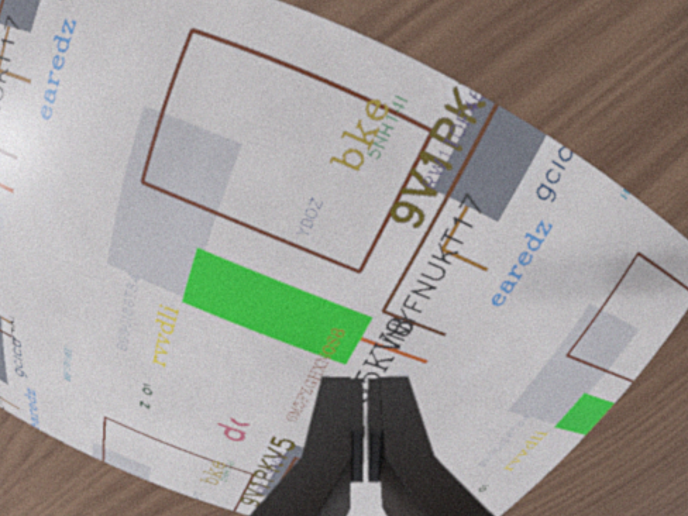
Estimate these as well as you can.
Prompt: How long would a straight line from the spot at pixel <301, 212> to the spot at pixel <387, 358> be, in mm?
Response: Roughly 58 mm in a straight line.

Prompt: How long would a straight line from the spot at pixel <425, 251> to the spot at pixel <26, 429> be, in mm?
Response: Roughly 217 mm in a straight line.

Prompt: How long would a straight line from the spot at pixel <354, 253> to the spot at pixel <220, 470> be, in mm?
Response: Roughly 121 mm in a straight line.

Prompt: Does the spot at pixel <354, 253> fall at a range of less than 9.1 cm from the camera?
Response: No.

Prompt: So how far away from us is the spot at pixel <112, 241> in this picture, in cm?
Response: Somewhere near 12.4 cm.

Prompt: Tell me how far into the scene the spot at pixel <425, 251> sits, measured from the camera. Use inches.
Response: About 4.9 in from the camera.

